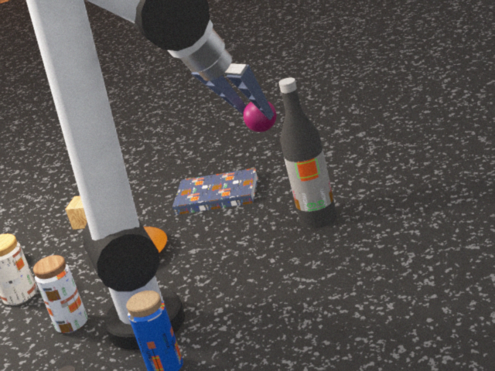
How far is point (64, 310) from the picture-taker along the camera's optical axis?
5.690ft

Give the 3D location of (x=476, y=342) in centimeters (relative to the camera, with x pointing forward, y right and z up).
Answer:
(147.9, 35.3, -24.2)

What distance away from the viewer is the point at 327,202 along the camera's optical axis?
1.870 metres

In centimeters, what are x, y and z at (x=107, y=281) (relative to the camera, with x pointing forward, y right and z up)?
(159.9, -23.2, -16.0)

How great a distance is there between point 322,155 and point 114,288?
49.2 cm

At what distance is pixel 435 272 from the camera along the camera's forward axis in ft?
5.465

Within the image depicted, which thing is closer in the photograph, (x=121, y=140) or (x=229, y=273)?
(x=229, y=273)

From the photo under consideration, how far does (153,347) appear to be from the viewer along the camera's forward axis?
60.83 inches

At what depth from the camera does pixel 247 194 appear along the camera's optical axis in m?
2.030

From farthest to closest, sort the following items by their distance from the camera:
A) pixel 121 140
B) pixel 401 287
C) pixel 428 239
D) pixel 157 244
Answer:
pixel 121 140 > pixel 157 244 > pixel 428 239 > pixel 401 287

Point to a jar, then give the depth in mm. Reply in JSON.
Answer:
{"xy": [59, 294], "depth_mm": 1719}

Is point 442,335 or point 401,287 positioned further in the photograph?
point 401,287

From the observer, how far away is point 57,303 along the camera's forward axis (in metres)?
1.726

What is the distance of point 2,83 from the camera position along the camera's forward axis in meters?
3.144

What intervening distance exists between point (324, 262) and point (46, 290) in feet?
1.664

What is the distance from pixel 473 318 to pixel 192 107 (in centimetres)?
124.3

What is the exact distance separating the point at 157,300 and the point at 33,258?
0.605 metres

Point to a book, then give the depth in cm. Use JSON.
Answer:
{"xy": [216, 192], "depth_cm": 207.2}

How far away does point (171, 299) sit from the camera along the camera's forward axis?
1.719 metres
